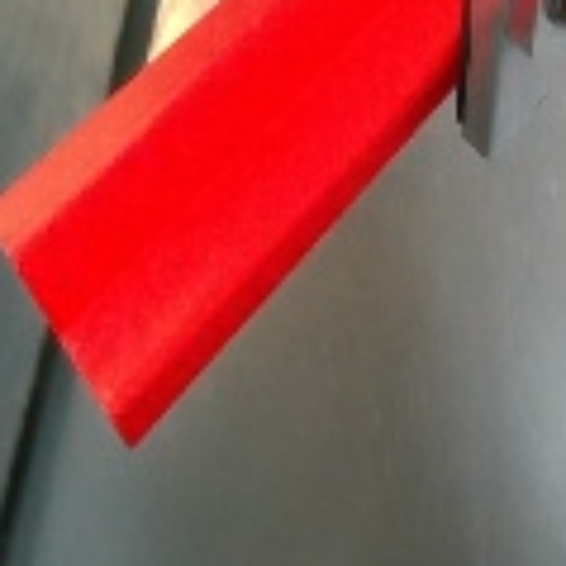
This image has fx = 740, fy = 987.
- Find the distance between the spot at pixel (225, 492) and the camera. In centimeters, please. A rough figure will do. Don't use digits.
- eighteen centimetres
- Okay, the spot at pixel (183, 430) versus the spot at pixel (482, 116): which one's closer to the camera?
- the spot at pixel (482, 116)
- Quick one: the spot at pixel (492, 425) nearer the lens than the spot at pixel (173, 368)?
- no
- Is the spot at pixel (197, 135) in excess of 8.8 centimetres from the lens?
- yes
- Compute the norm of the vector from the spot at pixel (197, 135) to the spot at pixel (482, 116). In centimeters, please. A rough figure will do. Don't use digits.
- five centimetres
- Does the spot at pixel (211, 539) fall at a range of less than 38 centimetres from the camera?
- yes
